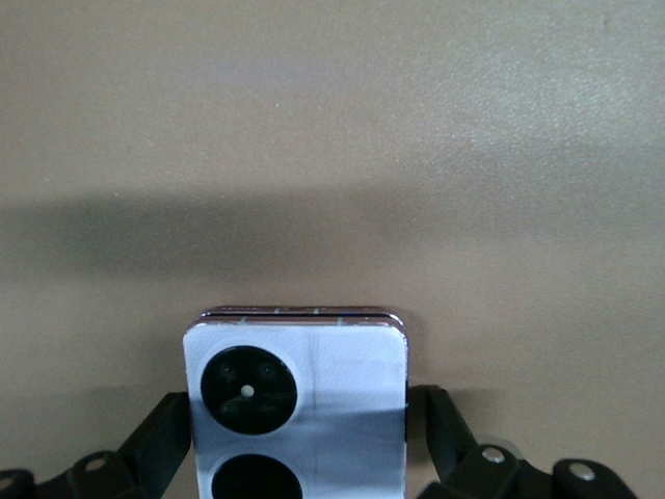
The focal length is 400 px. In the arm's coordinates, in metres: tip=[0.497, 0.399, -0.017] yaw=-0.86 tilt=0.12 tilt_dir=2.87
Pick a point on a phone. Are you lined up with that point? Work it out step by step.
Phone: pixel (298, 389)
Spot straight below the gripper: (308, 397)
Error right in the image ~ 0.003 m
Error up in the image ~ 0.021 m
Image right, in the arm's axes = (cos(yaw), sin(yaw)) = (cos(-0.86), sin(-0.86)) = (0.652, -0.758)
Image up, in the arm's axes = (-sin(yaw), cos(yaw)) = (0.758, 0.652)
Move = error right * image right + error up * image up = 0.003 * (0.652, -0.758) + 0.021 * (0.758, 0.652) = (0.018, 0.011) m
New position = tip + move = (0.497, 0.399) + (0.018, 0.011) = (0.515, 0.410) m
Length of the move = sqrt(0.018**2 + 0.011**2) = 0.021 m
Lined up (within 0.02 m)? 0.021 >= 0.02, so no
